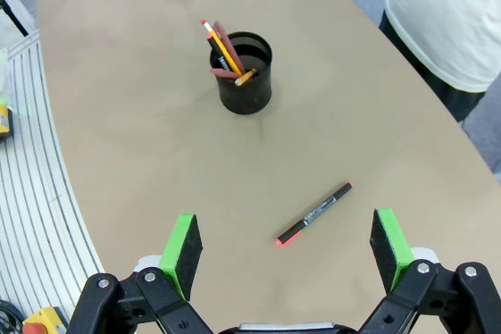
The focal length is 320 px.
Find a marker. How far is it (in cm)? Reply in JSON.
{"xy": [295, 230], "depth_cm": 42.0}
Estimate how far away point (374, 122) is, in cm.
49.4
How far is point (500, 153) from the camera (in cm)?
149.2
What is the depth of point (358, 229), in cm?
43.1
